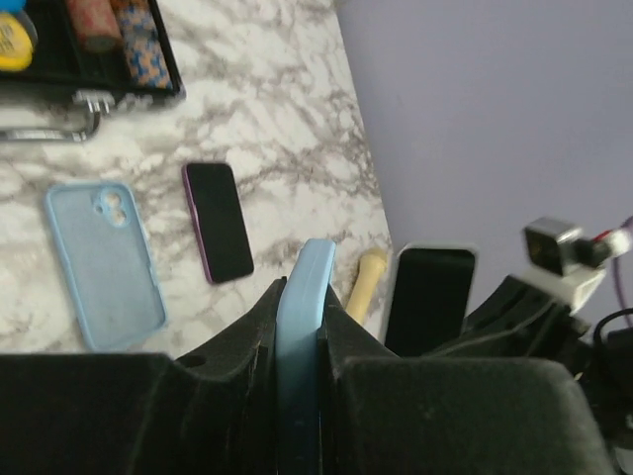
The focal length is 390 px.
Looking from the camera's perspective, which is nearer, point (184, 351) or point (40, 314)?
point (40, 314)

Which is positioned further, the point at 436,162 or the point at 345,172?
the point at 436,162

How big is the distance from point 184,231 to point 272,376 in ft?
1.20

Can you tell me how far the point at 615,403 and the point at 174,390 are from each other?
41.3 centimetres

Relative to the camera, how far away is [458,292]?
28.6 centimetres

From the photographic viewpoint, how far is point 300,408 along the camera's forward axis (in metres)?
0.09

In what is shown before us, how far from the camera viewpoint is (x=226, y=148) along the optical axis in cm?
50.2

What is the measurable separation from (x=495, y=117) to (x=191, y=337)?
65.6cm

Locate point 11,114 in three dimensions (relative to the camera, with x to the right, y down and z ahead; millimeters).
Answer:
(-255, -106, 317)

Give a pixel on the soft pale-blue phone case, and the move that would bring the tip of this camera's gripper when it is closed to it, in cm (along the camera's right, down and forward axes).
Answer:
(307, 276), offset (0.3, -0.8, -3.0)

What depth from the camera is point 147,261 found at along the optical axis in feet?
1.26

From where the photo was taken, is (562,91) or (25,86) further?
(562,91)

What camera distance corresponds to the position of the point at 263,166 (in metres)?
0.55

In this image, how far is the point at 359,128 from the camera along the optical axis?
32.21 inches

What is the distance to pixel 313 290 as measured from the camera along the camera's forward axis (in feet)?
0.37

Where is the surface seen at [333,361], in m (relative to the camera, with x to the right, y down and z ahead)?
(0.003, 0.022, 0.073)

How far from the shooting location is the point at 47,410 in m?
0.03

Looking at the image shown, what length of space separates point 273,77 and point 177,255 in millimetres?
348
